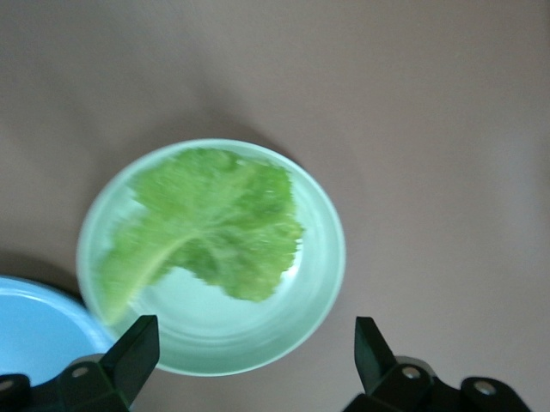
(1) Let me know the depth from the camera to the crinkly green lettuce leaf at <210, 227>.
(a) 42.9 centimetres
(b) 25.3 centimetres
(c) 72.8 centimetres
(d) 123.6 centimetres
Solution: (b) 25.3 centimetres
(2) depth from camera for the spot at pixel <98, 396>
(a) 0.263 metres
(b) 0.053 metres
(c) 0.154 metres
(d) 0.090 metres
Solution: (d) 0.090 metres
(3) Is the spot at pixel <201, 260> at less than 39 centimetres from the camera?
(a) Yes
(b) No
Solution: (a) Yes
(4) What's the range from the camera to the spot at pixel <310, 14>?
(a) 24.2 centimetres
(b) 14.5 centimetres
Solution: (a) 24.2 centimetres
